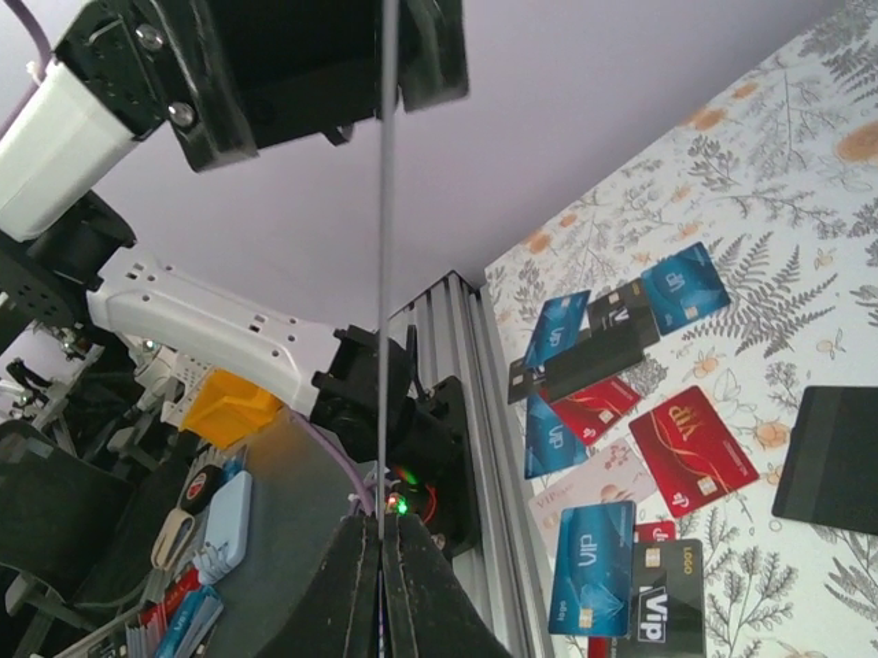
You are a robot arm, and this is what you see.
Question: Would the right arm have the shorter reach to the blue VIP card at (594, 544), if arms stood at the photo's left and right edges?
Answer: Yes

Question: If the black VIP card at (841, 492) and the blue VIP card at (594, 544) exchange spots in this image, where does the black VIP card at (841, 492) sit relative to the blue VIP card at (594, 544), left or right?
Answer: Left

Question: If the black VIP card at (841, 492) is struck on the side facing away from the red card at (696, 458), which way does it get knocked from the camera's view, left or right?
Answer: Left

